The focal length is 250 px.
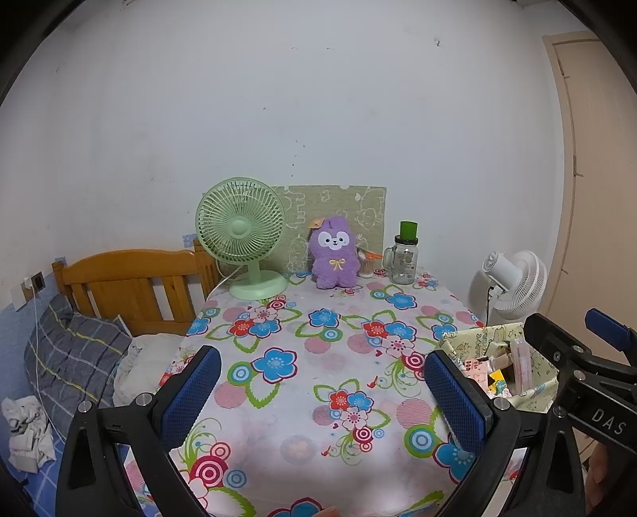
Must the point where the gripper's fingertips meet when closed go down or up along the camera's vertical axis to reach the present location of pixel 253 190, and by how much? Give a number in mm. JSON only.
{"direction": "up", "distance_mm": 230}

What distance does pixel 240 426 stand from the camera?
0.297 metres

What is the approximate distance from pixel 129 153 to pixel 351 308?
919mm

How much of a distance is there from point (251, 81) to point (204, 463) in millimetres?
924

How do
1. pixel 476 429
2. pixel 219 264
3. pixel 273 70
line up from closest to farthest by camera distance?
pixel 476 429 → pixel 273 70 → pixel 219 264

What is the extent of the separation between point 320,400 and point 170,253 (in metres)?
0.686

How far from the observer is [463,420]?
0.068 metres

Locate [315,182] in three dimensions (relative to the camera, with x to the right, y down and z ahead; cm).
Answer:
(-1.9, -29.8, 72.3)

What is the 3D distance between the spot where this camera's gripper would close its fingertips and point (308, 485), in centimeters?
23.3

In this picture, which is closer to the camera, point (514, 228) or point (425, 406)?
point (425, 406)

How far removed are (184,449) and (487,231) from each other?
3.759 ft

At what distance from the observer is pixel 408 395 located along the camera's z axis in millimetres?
346

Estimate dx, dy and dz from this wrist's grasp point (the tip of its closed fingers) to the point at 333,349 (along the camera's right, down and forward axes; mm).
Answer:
(23, 105, 335)

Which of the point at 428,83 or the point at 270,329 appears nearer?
the point at 270,329

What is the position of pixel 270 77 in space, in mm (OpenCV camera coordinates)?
(-159, -625, 561)

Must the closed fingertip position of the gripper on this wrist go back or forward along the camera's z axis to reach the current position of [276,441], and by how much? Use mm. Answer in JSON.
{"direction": "forward", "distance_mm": 149}

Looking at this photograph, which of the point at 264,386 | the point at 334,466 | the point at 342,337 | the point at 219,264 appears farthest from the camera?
the point at 219,264

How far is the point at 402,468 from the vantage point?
0.755ft

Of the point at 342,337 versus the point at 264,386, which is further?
the point at 342,337

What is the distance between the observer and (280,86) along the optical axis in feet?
1.901

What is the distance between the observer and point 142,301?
0.774 metres

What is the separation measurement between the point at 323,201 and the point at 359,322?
1.338 feet

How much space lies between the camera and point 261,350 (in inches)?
18.21

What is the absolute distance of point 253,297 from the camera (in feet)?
2.143

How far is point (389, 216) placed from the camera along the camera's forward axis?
78.9cm

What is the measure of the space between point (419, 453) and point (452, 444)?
0.052 m

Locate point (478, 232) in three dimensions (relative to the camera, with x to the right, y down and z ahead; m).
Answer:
(0.636, -0.186, 0.834)
